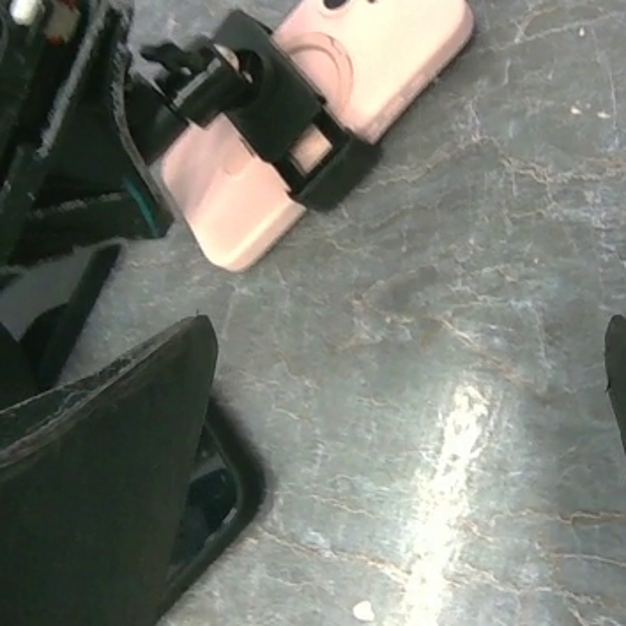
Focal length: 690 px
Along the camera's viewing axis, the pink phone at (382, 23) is 282mm out.
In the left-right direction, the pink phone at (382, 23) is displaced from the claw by 11mm to the left.
